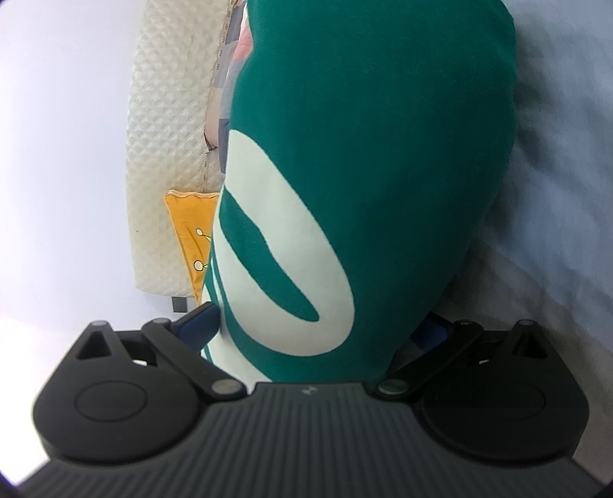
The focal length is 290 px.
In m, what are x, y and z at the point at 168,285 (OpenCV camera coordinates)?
(-0.755, 0.246, 1.338)

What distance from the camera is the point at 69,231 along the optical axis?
43.19 inches

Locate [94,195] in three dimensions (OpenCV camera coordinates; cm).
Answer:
(-106.0, -20.5, 106.8)

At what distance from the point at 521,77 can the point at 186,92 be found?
1150 mm

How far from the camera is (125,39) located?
777 mm

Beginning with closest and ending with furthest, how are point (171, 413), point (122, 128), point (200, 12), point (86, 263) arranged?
point (171, 413) < point (200, 12) < point (122, 128) < point (86, 263)

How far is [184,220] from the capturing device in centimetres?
106.8

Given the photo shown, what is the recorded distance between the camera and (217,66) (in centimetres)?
89.7

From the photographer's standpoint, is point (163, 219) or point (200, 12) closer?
point (200, 12)

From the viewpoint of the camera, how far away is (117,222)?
1.17 meters

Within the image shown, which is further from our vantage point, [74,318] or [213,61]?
[74,318]

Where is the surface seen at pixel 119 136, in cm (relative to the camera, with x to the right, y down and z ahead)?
(-85.4, -44.9, 98.4)

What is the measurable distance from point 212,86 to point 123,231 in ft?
2.75

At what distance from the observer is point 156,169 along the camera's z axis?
41.41 inches

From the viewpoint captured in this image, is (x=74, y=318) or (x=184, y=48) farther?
(x=74, y=318)

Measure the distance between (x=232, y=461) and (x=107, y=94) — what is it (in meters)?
1.38

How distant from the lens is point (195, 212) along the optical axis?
104.7cm

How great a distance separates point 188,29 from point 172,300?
4.672 ft

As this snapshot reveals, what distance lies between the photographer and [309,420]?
48mm

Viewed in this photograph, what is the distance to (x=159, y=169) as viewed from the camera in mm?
1054

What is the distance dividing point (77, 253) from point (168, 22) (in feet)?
4.10

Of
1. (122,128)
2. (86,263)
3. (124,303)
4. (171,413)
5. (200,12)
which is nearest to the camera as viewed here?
(171,413)

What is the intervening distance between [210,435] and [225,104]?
2.759ft
